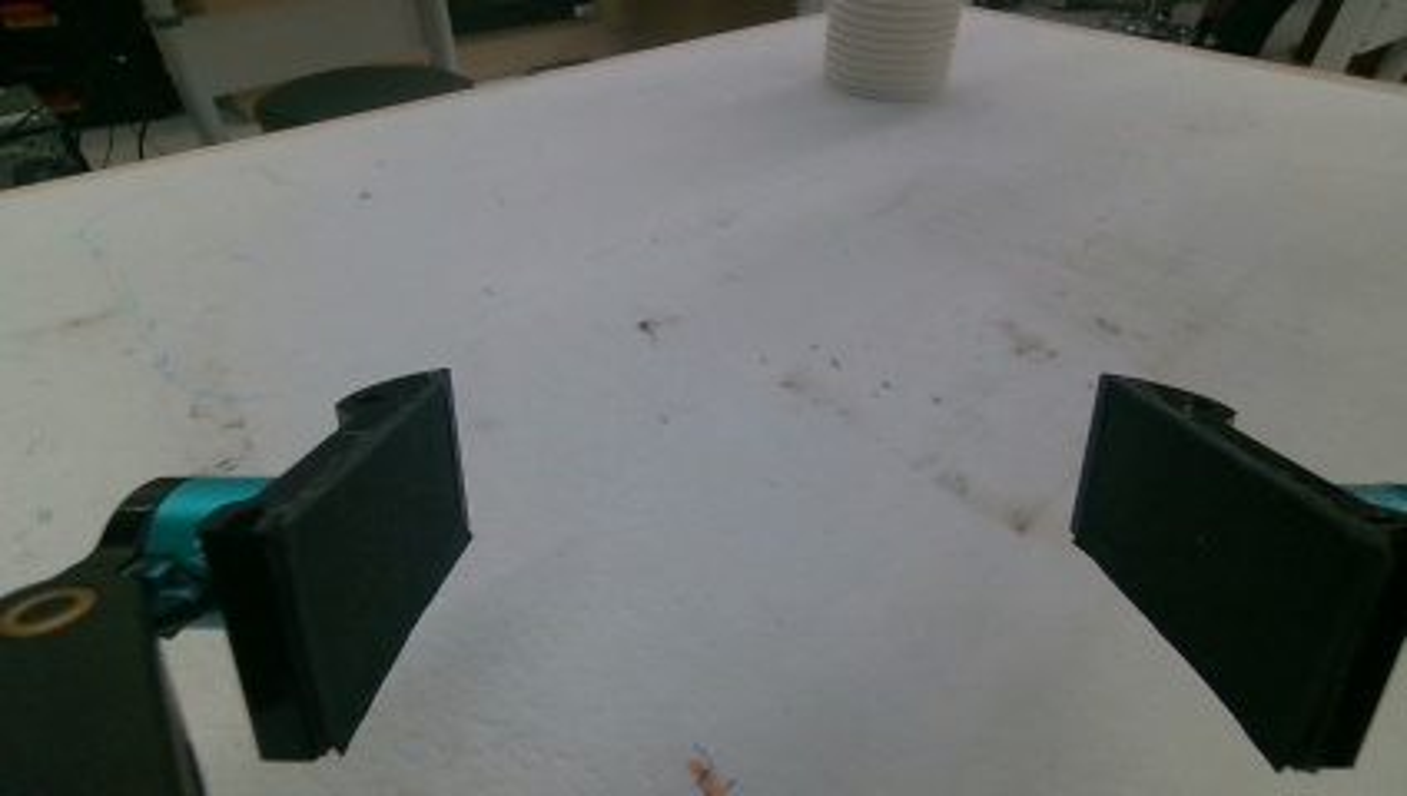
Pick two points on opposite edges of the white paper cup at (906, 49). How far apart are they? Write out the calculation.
True span ≈ 6.7 cm
Edges: (827, 49), (950, 49)
Span in the image = 950 − 827 = 123 px
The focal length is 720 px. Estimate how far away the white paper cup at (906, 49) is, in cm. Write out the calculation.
Depth = focal length × true span ÷ span in the image = 720 × 6.7 ÷ 123 = 39.2 cm
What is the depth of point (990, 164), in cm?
33.7
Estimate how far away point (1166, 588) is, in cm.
7.3
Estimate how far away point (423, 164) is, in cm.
32.7
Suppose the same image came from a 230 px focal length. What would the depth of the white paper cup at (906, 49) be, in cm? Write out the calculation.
Depth = focal length × true span ÷ span in the image = 230 × 6.7 ÷ 123 = 12.5 cm
